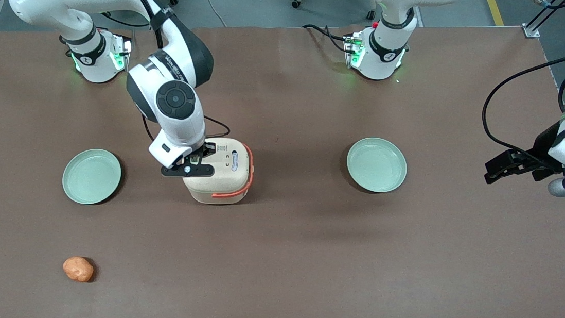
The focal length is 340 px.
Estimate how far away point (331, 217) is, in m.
1.092
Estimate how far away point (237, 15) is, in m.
2.468
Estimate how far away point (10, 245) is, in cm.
108.2
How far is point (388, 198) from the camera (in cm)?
111.5
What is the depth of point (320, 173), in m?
1.148
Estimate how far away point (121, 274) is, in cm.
104.5
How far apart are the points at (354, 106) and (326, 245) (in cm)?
53.1
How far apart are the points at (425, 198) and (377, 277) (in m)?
0.316
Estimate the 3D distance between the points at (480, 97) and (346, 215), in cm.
71.0
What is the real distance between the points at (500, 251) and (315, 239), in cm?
56.6
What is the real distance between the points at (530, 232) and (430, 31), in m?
0.831
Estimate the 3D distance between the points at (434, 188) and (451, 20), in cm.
198.3
